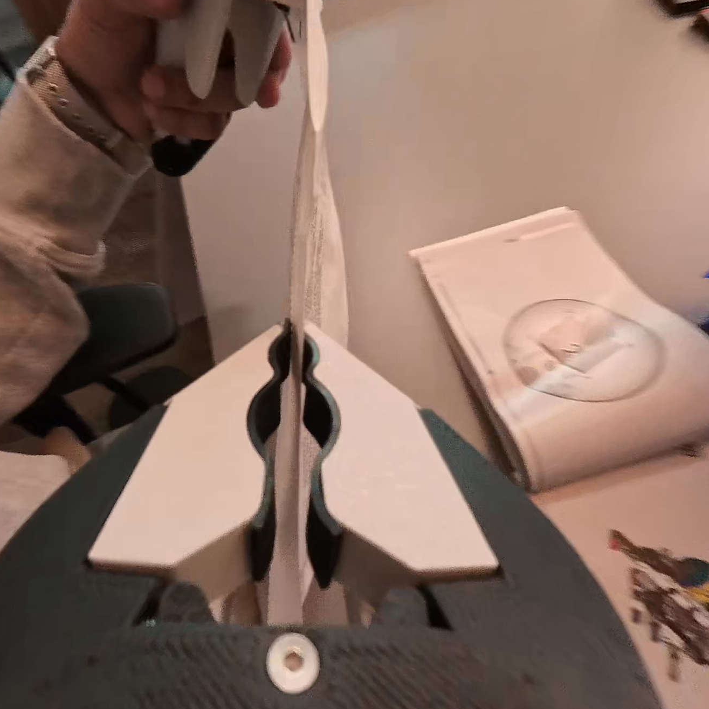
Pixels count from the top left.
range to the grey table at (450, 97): 0.433 m
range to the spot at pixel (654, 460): 0.281 m
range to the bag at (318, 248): 0.137 m
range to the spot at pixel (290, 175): 0.400 m
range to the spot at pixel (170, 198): 1.367 m
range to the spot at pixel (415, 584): 0.064 m
